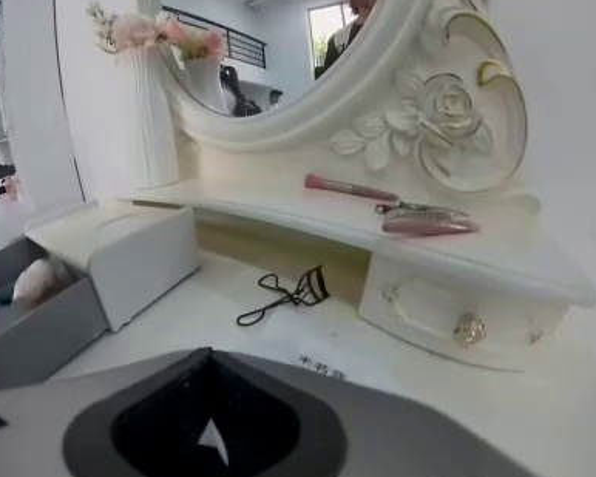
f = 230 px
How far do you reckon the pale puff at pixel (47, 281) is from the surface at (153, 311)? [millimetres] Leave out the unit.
148
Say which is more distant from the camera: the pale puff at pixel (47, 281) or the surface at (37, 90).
surface at (37, 90)
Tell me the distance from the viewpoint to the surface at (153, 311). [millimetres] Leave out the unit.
197
